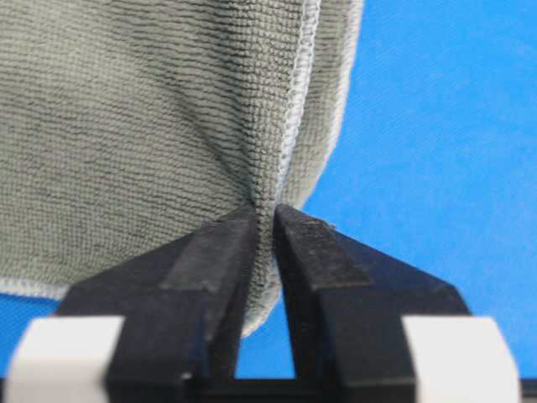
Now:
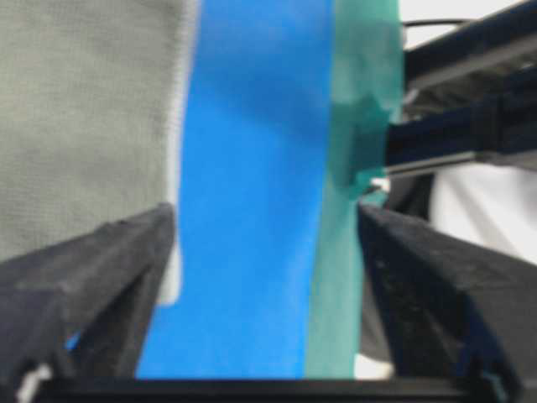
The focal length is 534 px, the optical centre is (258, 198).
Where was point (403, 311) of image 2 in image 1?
on the gripper
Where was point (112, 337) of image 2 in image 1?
on the gripper
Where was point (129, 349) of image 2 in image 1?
on the gripper
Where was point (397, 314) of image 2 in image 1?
on the gripper
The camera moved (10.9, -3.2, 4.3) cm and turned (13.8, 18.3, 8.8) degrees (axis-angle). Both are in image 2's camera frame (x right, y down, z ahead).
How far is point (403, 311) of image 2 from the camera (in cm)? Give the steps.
In image 1: it moves with the camera, so can't triangulate
Depth: about 12.5 cm
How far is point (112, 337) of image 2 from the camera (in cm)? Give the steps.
In image 1: it moves with the camera, so can't triangulate
Depth: about 12.1 cm
